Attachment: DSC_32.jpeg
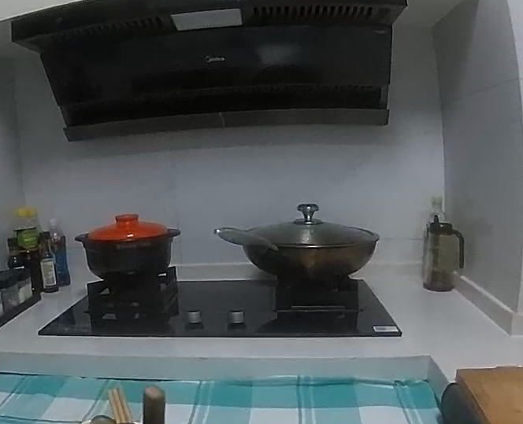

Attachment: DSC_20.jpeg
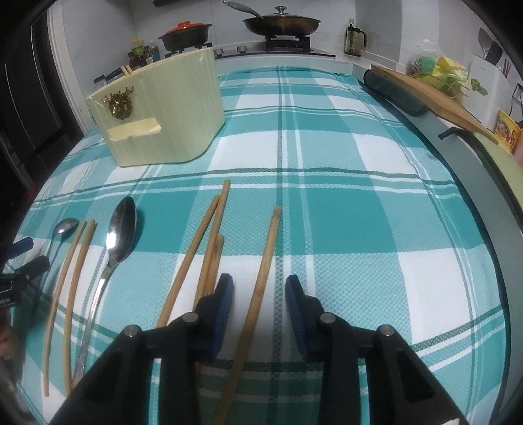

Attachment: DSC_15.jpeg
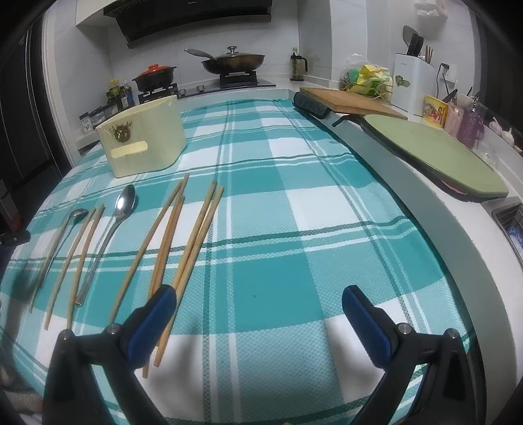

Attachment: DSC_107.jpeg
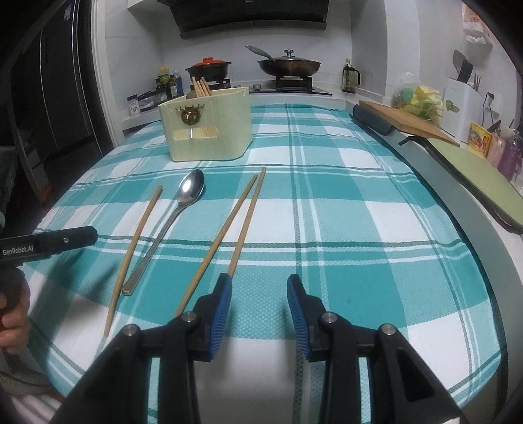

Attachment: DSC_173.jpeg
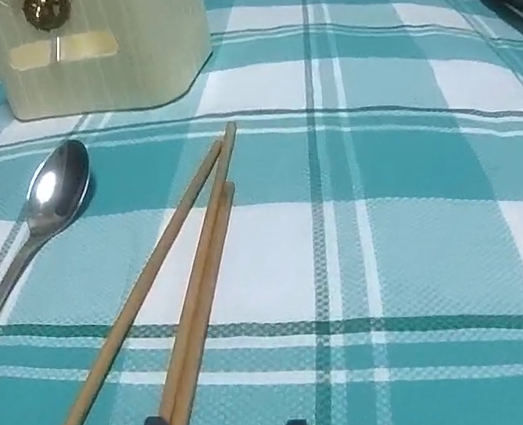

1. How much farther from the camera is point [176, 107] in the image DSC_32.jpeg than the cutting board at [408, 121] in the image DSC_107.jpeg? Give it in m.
0.91
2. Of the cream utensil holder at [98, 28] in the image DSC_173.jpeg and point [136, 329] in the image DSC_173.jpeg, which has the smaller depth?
point [136, 329] in the image DSC_173.jpeg
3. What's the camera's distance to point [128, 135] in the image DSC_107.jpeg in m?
0.78
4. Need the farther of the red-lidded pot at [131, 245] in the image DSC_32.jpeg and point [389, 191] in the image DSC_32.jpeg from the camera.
point [389, 191] in the image DSC_32.jpeg
